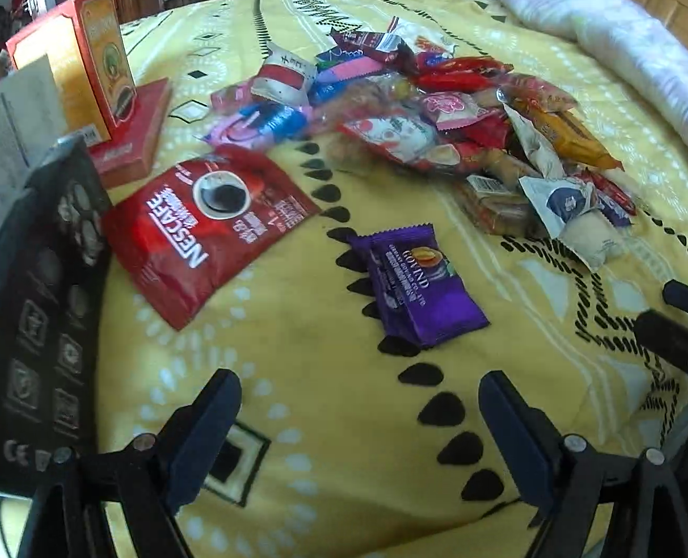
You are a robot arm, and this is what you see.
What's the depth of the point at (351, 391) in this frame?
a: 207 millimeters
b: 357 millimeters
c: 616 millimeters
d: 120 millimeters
d
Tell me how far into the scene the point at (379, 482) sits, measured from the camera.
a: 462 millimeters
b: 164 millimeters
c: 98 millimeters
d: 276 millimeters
c
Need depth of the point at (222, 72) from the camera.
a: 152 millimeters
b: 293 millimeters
b
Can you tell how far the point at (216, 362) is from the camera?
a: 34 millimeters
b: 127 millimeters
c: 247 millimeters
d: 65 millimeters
b
